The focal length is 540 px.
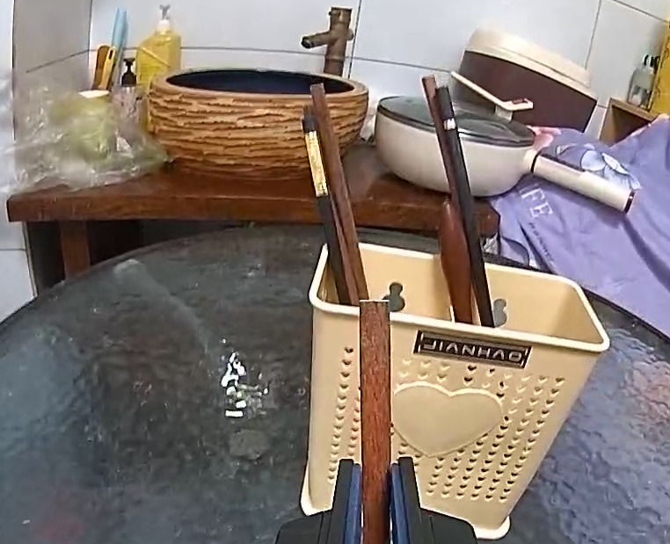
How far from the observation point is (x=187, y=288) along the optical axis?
1.777ft

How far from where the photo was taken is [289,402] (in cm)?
40.4

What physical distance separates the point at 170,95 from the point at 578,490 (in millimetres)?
762

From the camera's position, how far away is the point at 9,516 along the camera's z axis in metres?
0.272

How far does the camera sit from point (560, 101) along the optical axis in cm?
100.2

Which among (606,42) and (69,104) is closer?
(69,104)

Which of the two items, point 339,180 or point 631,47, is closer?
point 339,180

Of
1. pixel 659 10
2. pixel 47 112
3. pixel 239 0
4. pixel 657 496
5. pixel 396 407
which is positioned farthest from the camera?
pixel 659 10

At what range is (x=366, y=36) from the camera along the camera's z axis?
3.713 ft

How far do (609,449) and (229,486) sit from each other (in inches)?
11.82

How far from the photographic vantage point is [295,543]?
0.289ft

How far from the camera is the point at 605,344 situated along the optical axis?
23.0cm

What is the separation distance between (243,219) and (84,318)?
14.71 inches

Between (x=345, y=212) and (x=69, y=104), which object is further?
(x=69, y=104)

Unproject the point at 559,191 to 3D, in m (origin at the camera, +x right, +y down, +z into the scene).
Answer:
(0.377, -0.145, 0.856)

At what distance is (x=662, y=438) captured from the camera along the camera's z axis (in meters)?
0.398

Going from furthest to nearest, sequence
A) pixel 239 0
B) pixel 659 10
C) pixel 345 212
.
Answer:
pixel 659 10 > pixel 239 0 > pixel 345 212

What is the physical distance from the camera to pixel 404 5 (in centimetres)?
110.9

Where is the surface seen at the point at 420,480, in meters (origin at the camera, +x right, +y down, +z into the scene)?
(0.047, 0.116, 0.283)

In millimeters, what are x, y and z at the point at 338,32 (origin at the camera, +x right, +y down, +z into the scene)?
(1, -494, 1036)

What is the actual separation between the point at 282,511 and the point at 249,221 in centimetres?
55.0

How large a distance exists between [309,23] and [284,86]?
0.180 meters

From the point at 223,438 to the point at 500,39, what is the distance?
3.125ft
